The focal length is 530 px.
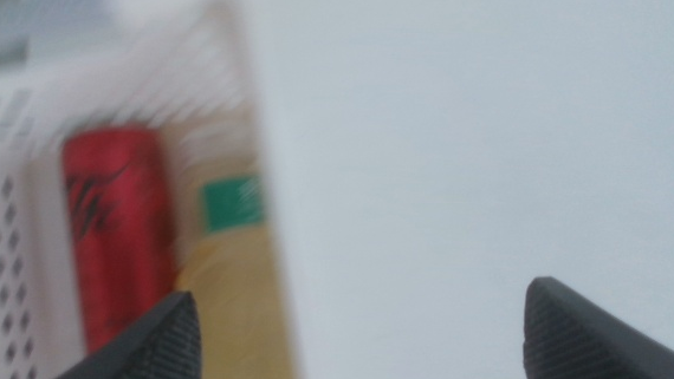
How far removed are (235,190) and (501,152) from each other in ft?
0.543

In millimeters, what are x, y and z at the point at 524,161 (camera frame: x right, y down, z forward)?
(117, -18, 331)

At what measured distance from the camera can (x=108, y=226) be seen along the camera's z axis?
0.277m

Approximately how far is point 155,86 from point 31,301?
0.478 ft

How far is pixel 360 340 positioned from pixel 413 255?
6.0 centimetres

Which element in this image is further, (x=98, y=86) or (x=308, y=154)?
(x=308, y=154)

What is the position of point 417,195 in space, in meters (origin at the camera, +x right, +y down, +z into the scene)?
(0.050, 0.004, 0.331)

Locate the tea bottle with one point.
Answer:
(241,295)

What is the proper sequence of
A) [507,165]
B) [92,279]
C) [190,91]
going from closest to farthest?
1. [92,279]
2. [190,91]
3. [507,165]

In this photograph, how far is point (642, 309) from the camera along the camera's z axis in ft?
1.042

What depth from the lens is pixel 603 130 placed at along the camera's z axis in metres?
0.333

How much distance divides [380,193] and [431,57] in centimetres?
9.4

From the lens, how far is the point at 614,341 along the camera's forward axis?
0.284 feet

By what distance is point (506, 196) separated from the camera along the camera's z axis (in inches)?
12.95

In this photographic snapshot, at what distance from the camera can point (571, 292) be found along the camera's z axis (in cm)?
10.9

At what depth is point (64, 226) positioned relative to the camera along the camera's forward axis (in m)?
0.321

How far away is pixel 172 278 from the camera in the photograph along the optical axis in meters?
0.288

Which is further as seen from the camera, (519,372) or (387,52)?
(387,52)
